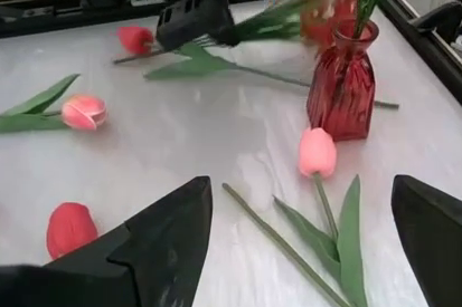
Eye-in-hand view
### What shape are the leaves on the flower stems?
Long and pointed

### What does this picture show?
Red and pink tulips, which look artificial, lie scattered on a pale surface near a red vase, with black gripper parts in view.

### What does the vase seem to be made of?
It seems to be made of tinted glass.

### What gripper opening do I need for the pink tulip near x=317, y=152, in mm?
33 mm.

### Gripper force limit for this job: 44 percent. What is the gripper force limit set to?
The gripper force limit is set to 44 percent.

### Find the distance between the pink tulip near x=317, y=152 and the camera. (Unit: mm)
310 mm.

